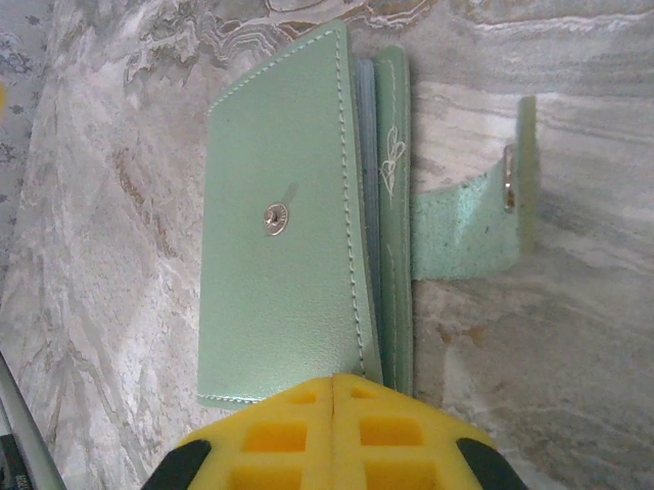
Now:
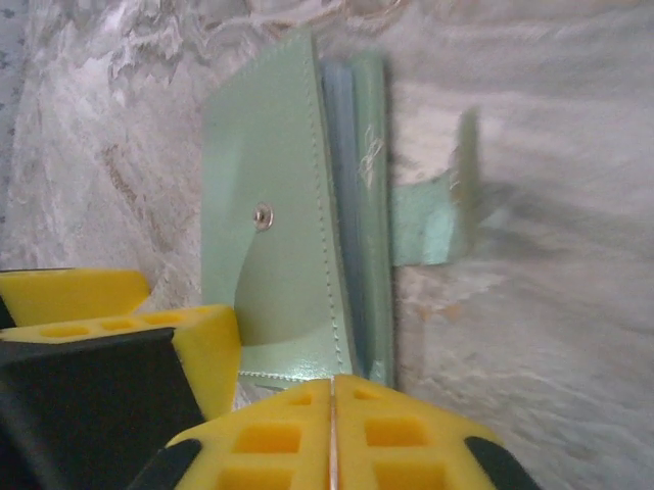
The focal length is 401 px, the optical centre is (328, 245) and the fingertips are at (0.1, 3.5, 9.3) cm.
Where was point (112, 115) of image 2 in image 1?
[125, 118]
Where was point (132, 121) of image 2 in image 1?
[144, 124]
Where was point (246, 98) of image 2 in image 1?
[260, 94]
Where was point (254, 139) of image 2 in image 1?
[267, 137]
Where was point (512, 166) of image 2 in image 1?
[554, 172]
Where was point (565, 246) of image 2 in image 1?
[615, 263]
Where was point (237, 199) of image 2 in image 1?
[246, 200]
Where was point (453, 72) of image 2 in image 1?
[485, 71]
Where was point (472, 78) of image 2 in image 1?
[507, 77]
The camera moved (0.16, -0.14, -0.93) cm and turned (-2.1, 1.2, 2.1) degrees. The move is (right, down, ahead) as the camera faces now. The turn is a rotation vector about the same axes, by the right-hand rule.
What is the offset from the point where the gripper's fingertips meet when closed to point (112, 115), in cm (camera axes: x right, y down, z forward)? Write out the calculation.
Same point in image 1: (125, 118)
Lens distortion: small
Without the rotation = (125, 118) rotated by (2.1, -1.2, -2.1) degrees = (107, 108)
Disparity in y = 108 - 115 = -7 px, too small to triangulate
Estimated depth ≈ 26.2 cm
Right of the camera ≈ -14.3 cm
Down from the camera ≈ -8.6 cm
Offset = (right, down, depth) - fingertips = (-14.3, -8.6, 26.2) - (0.1, 3.5, 9.3) = (-14.4, -12.1, 16.9) cm
Between the fingers? no
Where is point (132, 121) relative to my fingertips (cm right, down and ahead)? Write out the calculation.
Same point in image 1: (144, 124)
Lens distortion: small
Without the rotation = (144, 124) rotated by (2.1, -1.2, -2.1) degrees = (127, 114)
Disparity in y = 114 - 121 = -7 px, too small to triangulate
Estimated depth ≈ 23.9 cm
Right of the camera ≈ -11.8 cm
Down from the camera ≈ -7.5 cm
Offset = (right, down, depth) - fingertips = (-11.8, -7.5, 23.9) - (0.1, 3.5, 9.3) = (-11.9, -11.0, 14.6) cm
Between the fingers? no
